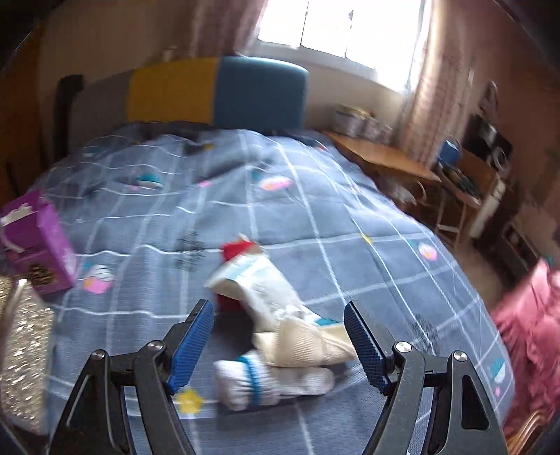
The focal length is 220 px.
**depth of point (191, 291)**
26 cm

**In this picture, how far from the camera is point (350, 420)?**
16 cm

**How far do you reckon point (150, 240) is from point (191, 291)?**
11 cm

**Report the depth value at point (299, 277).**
30 cm

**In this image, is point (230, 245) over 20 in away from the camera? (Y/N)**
N

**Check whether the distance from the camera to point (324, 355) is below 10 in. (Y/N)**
Y

